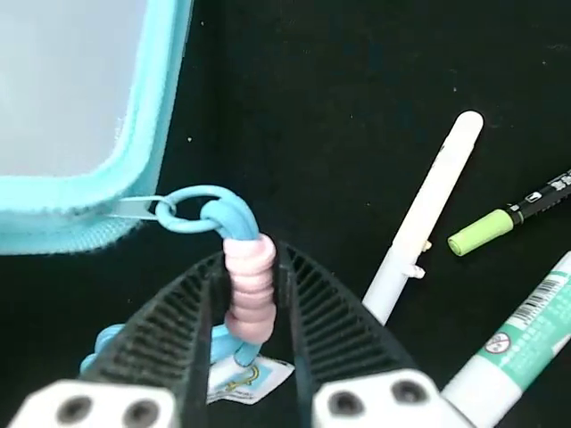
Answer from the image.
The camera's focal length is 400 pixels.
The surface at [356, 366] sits 83 millimetres from the camera.
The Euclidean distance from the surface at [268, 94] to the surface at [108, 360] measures 152 millimetres.
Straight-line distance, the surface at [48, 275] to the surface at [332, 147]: 147 millimetres.
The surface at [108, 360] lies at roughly 79 millimetres from the camera.
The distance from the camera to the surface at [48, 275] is 190 millimetres.
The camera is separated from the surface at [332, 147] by 193 millimetres.
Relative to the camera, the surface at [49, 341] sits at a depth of 185 millimetres.
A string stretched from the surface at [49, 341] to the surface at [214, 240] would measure 88 millimetres.
